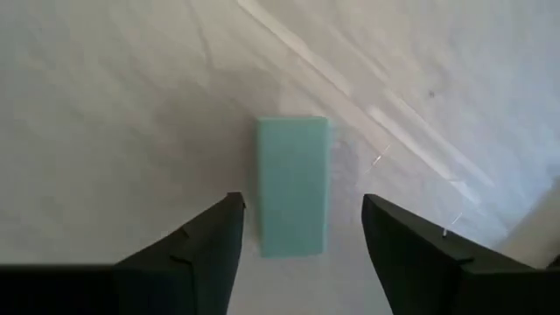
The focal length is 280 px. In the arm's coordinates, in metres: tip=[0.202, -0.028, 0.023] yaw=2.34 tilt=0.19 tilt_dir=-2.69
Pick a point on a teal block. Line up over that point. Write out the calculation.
Teal block: at (294, 139)
Where the gripper would land: (302, 189)
Error right in the image ≈ -0.004 m
Error up in the image ≈ 0.023 m
Image right, in the arm's axes = (cos(yaw), sin(yaw)) = (cos(2.34), sin(2.34)) = (-0.696, 0.718)
Image up, in the arm's axes = (-sin(yaw), cos(yaw)) = (-0.718, -0.696)
Move = error right · image right + error up · image up = -0.004 · (-0.696, 0.718) + 0.023 · (-0.718, -0.696) = (-0.014, -0.019) m
Target = tip + move = (0.202, -0.028) + (-0.014, -0.019) = (0.188, -0.047) m
Distance to move = √((-0.014)² + (-0.019)²) = 0.024 m
Lined up before the move (within 0.02 m)? 0.024 ≥ 0.02, so no
